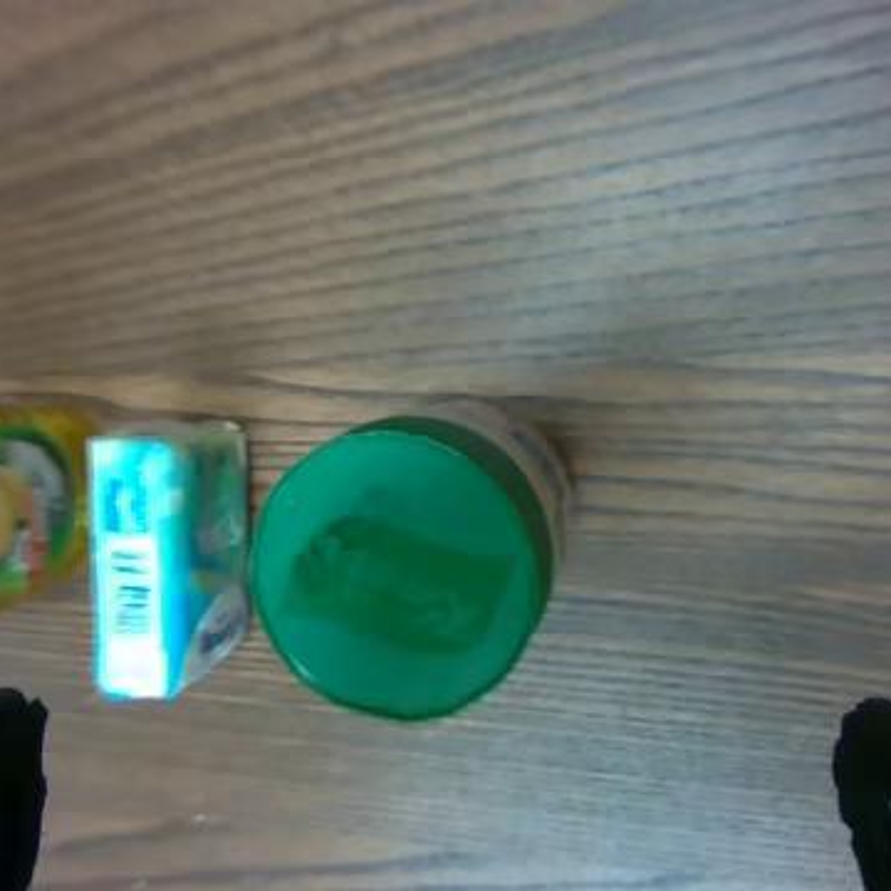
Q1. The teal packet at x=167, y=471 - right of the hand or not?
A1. No.

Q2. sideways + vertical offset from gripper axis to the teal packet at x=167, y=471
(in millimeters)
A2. Left 82 millimeters and down 28 millimeters.

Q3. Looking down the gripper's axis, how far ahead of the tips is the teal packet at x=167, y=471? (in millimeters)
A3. 126 millimeters.

